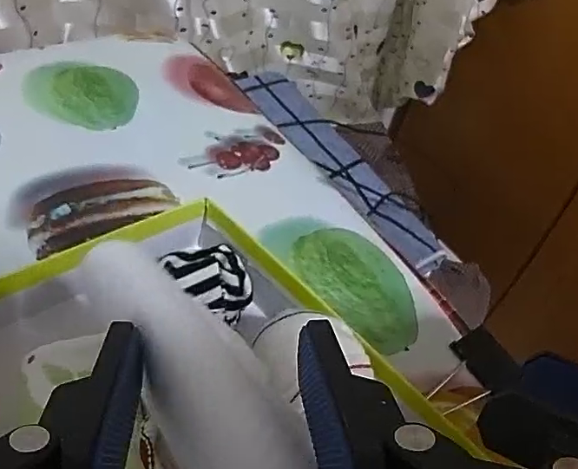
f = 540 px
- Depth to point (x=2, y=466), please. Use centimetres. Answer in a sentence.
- Point (x=2, y=466) lies at roughly 6.8 centimetres from the camera.
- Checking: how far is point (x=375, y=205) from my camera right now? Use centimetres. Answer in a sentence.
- Looking through the camera, point (x=375, y=205) is about 67.2 centimetres away.
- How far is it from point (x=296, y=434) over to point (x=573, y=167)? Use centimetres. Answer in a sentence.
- The distance from point (x=296, y=434) to point (x=573, y=167) is 87.7 centimetres.
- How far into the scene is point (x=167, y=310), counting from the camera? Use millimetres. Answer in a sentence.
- From where the picture was taken, point (x=167, y=310) is about 128 millimetres away.
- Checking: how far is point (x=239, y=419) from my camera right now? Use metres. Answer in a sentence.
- The estimated depth of point (x=239, y=419) from the camera is 0.113 metres.
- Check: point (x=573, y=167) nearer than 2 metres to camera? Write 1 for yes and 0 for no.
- 1
